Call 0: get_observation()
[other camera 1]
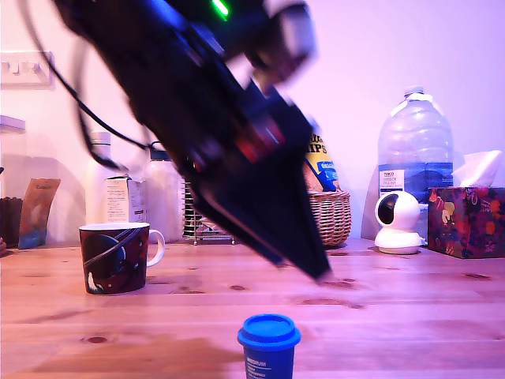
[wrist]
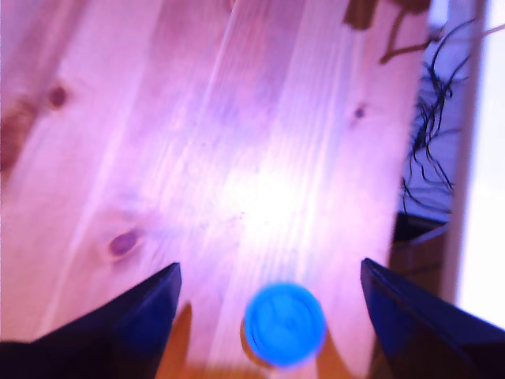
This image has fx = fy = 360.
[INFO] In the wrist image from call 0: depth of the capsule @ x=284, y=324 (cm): 16.0
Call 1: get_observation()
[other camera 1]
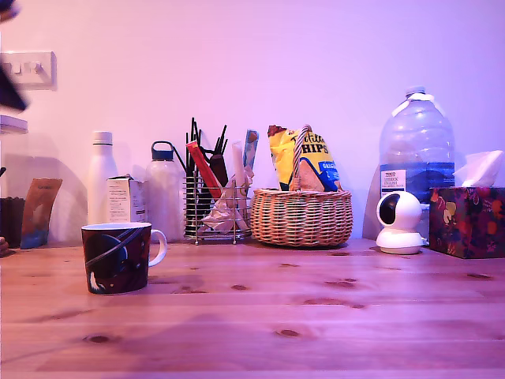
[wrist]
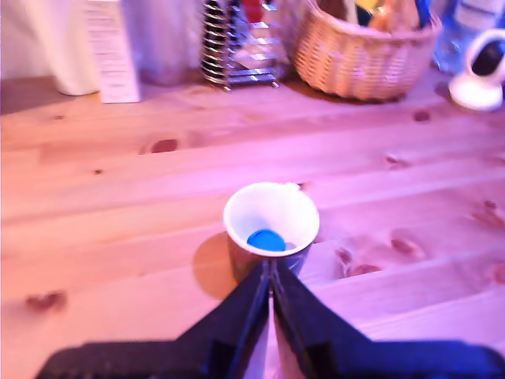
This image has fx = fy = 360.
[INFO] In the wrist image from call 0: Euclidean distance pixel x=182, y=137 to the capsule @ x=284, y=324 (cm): 12.4
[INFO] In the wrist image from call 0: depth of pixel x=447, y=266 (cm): 21.7
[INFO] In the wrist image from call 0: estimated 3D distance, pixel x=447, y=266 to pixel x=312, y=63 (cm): 15.2
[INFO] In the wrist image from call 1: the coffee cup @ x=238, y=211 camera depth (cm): 32.9
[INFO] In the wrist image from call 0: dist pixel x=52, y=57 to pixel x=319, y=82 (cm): 17.0
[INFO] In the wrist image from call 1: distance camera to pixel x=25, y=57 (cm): 54.7
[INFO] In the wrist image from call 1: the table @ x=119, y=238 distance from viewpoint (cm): 37.3
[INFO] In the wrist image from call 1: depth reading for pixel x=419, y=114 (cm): 57.6
